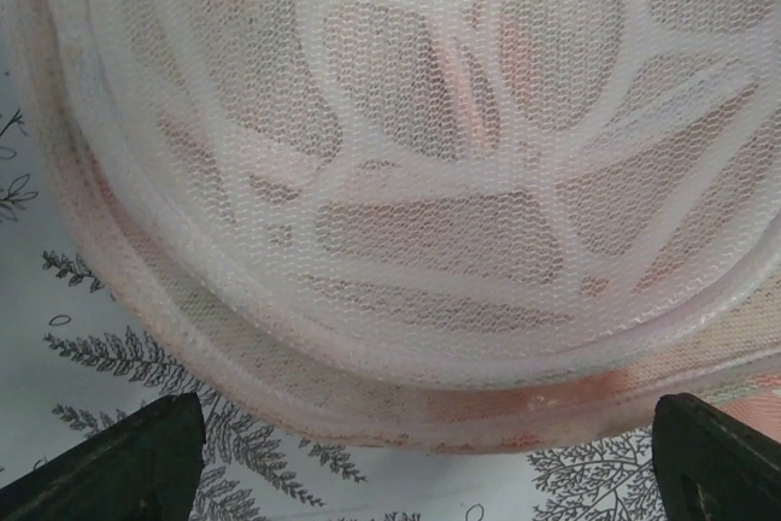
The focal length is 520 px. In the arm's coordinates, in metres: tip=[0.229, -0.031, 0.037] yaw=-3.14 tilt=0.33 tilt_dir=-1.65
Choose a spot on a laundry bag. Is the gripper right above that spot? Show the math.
Laundry bag: pixel (473, 191)
Going straight down, the gripper lands at: (426, 416)
Error right in the picture ≈ 0.011 m
Error up in the picture ≈ 0.041 m
Picture right, in the arm's axes = (cos(yaw), sin(yaw)) = (cos(-3.14), sin(-3.14)) = (-1.000, -0.002)
Picture up, in the arm's axes = (-sin(yaw), cos(yaw)) = (0.002, -1.000)
Move = error right × picture right + error up × picture up = 0.011 × (-1.000, -0.002) + 0.041 × (0.002, -1.000) = (-0.011, -0.041) m
New position = tip + move = (0.229, -0.031) + (-0.011, -0.041) = (0.218, -0.072) m
Distance to move = √((-0.011)² + (-0.041)²) = 0.042 m
Lined up (within 0.02 m)? 0.042 ≥ 0.02, so no
